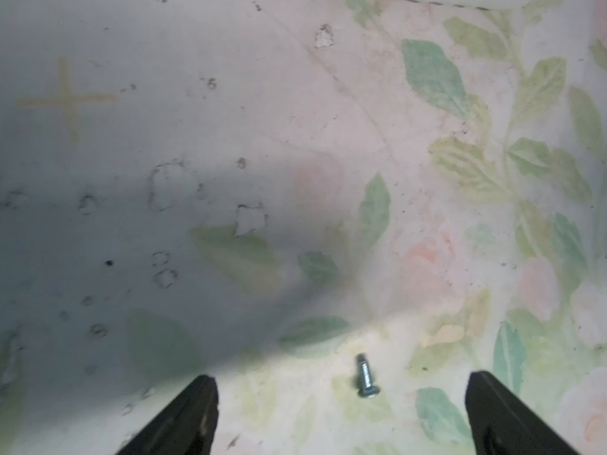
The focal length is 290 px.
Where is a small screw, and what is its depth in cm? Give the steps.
Pixel: (368, 390)
Edge pixels: (357, 364), (371, 396)
Span in pixels = sqrt((371 - 357)^2 + (396 - 364)^2) = 35 px
True span ≈ 1.7 cm
Depth = focal length * true span / span in pixels = 290 * 1.7 / 35 = 14.1 cm
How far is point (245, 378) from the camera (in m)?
0.137
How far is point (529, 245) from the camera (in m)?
0.188
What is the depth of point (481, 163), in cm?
17.7
